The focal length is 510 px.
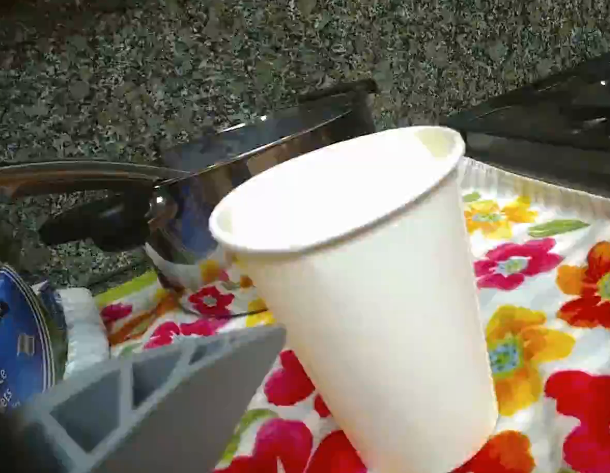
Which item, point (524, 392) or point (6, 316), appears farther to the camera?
point (6, 316)

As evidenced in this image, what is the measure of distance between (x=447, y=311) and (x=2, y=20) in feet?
1.791

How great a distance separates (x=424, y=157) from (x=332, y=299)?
2.69 inches

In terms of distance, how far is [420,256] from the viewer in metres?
0.134

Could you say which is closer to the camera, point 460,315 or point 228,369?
point 228,369

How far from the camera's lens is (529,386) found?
188 mm

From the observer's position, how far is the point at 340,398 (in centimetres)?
16.3

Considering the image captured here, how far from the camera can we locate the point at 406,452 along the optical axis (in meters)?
0.167

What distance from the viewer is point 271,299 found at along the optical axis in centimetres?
14.8

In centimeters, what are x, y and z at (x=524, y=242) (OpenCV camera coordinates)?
(13.1, 0.6, 28.9)

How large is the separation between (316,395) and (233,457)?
1.75 inches

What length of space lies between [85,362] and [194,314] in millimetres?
76

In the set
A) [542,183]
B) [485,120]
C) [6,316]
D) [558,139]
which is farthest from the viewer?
[485,120]

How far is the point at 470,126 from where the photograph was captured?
0.511 metres

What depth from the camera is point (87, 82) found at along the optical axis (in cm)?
53.4

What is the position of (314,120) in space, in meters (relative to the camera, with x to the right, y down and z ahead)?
(0.004, -0.077, 0.342)

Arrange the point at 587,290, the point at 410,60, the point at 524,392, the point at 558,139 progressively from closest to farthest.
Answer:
the point at 524,392
the point at 587,290
the point at 558,139
the point at 410,60

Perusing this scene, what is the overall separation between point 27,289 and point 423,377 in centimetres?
28.8

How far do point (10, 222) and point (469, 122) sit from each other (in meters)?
0.492

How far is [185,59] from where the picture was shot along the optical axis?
1.802ft

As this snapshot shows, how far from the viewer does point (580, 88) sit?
48.4 cm

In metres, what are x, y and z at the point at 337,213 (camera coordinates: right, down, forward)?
(0.011, -0.008, 0.195)
